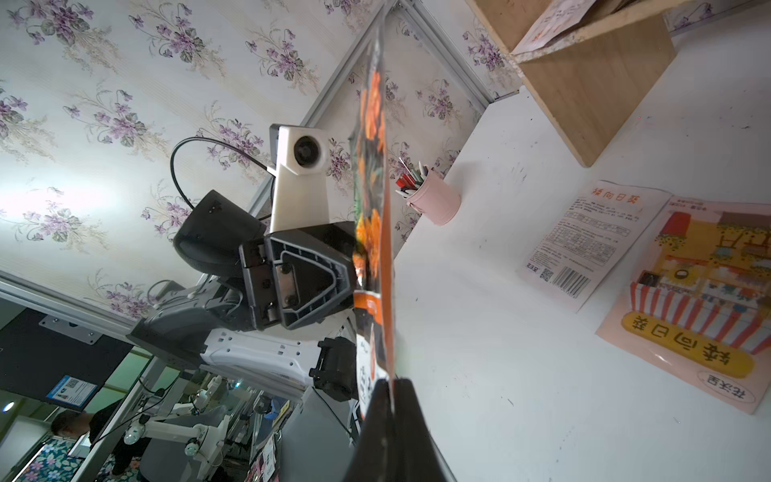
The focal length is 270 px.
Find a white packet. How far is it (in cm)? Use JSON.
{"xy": [584, 242], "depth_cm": 37.4}
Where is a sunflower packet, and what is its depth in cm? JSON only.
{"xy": [701, 300], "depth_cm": 25.5}
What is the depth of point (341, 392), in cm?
47.8
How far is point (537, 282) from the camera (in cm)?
39.7
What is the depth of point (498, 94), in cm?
82.5
